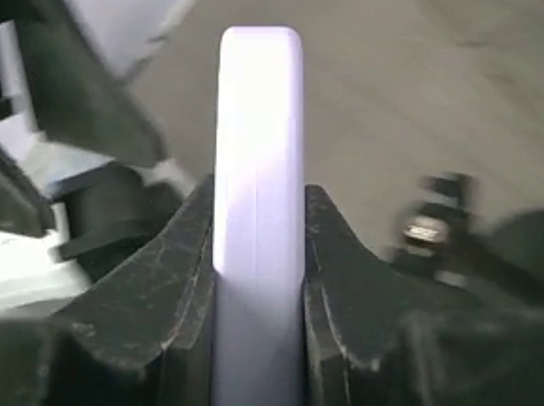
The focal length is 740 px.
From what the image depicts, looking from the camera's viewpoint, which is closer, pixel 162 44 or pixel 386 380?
pixel 386 380

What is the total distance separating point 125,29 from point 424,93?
406 mm

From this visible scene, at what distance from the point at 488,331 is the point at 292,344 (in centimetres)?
5.9

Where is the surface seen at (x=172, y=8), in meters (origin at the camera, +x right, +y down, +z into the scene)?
(-0.116, -0.227, 0.841)

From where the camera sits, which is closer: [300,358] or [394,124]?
[300,358]

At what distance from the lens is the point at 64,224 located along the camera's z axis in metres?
0.52

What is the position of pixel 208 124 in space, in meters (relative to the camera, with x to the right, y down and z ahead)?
(-0.060, -0.074, 0.690)

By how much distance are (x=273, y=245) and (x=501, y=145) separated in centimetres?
44.6

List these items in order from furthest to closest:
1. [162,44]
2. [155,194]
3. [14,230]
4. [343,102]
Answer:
[162,44] → [343,102] → [155,194] → [14,230]

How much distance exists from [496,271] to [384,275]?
291 mm

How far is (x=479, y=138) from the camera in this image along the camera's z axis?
0.52 metres

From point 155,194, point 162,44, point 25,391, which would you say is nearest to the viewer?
point 25,391

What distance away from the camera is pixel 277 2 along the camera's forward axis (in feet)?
2.24

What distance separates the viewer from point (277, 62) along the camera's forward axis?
101 mm

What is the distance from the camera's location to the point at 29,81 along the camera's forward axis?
0.32 m

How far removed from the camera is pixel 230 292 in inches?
3.71

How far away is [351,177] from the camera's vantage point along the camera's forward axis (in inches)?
22.73

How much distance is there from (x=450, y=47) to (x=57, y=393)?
1.799 ft

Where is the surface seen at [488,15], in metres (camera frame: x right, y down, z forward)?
(0.164, -0.142, 0.543)

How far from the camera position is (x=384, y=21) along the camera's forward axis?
602 mm

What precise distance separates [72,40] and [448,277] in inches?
7.53

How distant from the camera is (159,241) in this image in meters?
0.11
